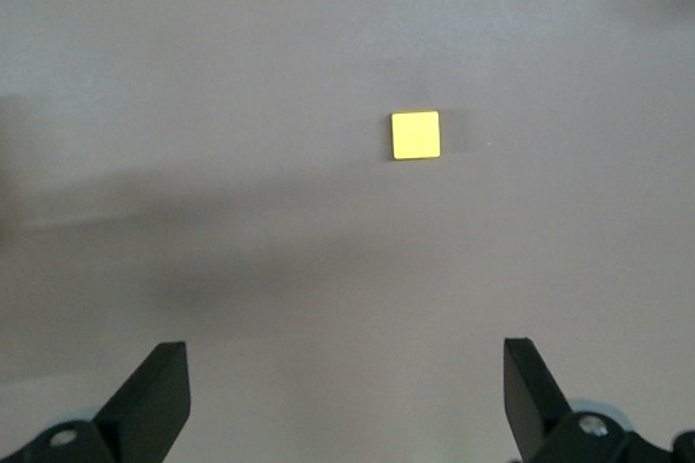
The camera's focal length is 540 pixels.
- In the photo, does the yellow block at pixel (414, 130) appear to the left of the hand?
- Nope
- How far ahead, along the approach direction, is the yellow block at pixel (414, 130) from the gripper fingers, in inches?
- About 17.4 in
